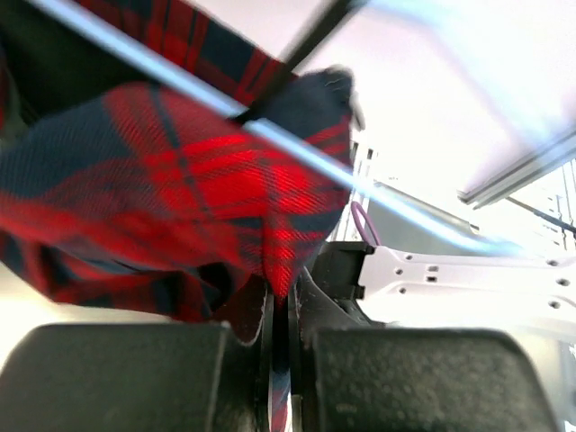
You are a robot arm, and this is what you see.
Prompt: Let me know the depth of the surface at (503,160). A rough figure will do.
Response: 58 cm.

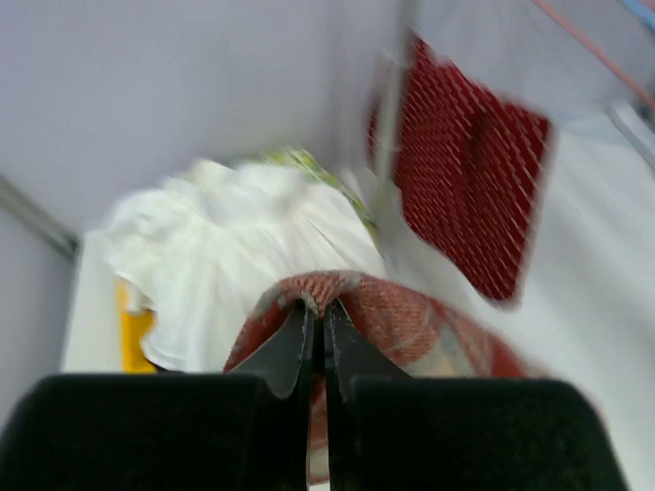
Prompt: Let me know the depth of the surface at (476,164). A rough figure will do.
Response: 42 cm.

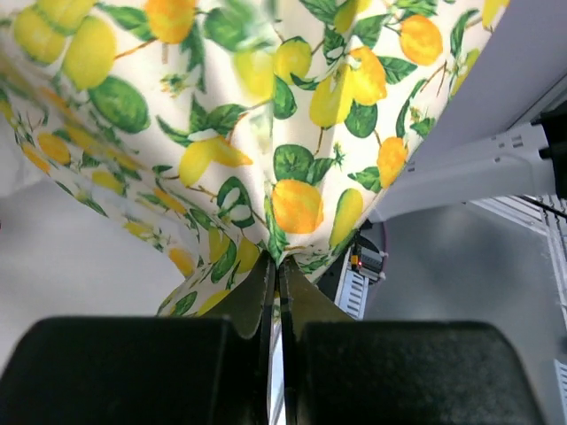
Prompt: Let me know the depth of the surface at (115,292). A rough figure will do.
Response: 43 cm.

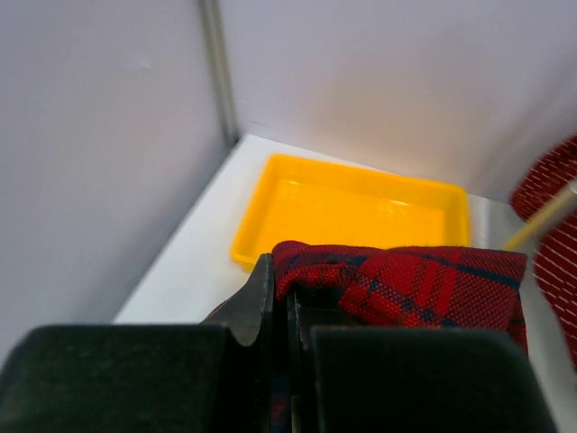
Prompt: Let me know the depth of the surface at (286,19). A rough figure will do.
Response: 57 cm.

